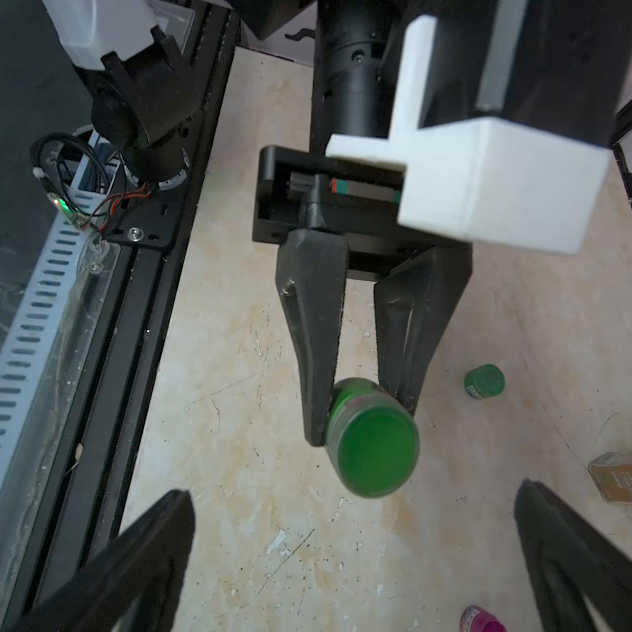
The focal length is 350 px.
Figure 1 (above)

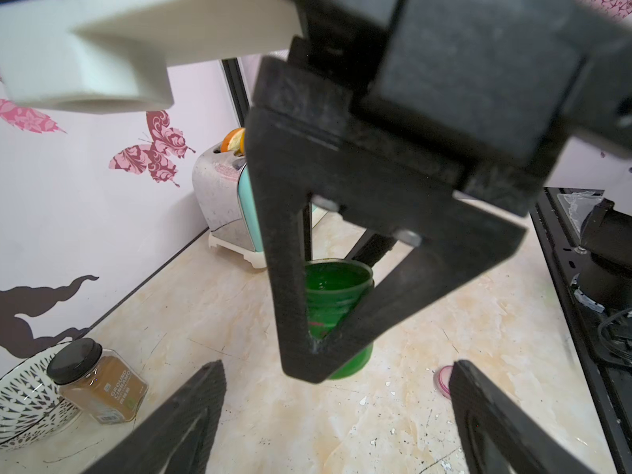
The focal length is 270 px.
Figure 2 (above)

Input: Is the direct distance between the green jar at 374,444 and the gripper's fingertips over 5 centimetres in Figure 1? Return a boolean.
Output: False
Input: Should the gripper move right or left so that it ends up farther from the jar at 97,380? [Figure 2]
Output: right
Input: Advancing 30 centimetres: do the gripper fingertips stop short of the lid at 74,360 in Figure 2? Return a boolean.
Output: False
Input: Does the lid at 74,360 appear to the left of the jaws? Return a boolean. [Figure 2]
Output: True
